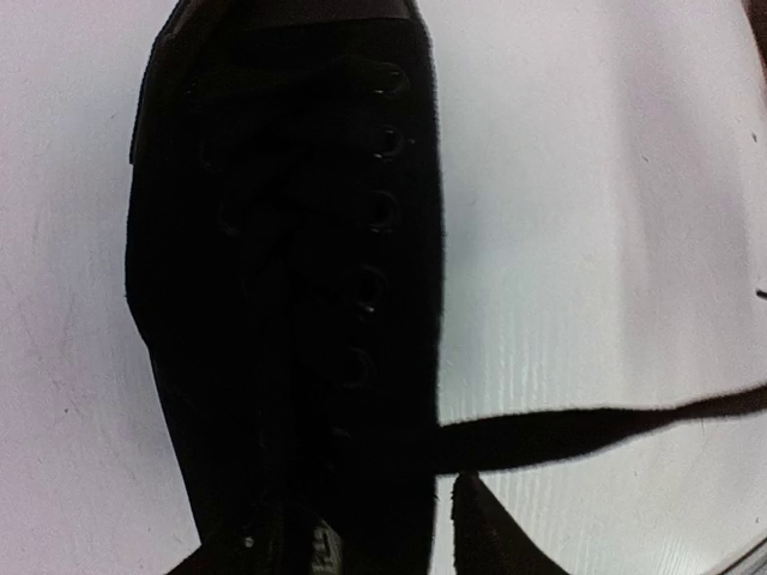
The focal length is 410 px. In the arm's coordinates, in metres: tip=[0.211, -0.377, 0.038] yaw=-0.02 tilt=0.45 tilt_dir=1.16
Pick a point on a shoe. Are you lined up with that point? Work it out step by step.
Shoe: at (285, 246)
Spot straight below the gripper: (374, 486)
Gap right in the picture ≈ -0.020 m
Gap up in the picture ≈ 0.059 m
Picture right, in the arm's axes = (cos(yaw), sin(yaw)) = (cos(-0.02), sin(-0.02)) = (1.000, -0.020)
Picture up, in the arm's axes = (-sin(yaw), cos(yaw)) = (0.020, 1.000)
Move = gap right × picture right + gap up × picture up = -0.020 × (1.000, -0.020) + 0.059 × (0.020, 1.000) = (-0.019, 0.059) m
Goal = tip + move = (0.211, -0.377) + (-0.019, 0.059) = (0.192, -0.318) m
Length of the move = √((-0.019)² + 0.059²) = 0.062 m
Lined up (within 0.02 m)? 0.062 ≥ 0.02, so no
